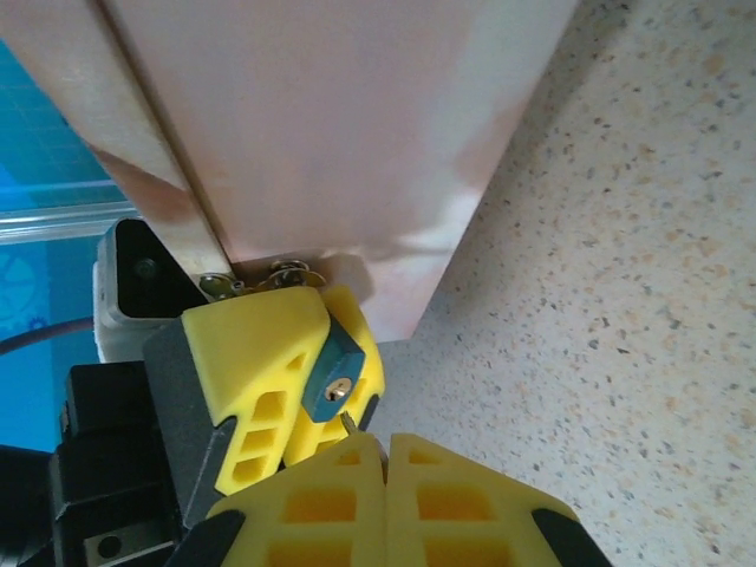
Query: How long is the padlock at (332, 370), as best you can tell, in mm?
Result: It measures roughly 26 mm.
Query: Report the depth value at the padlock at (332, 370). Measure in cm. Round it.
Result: Looks like 12 cm.
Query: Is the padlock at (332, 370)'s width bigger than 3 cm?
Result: No
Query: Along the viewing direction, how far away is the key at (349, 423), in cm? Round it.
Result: The depth is 14 cm.
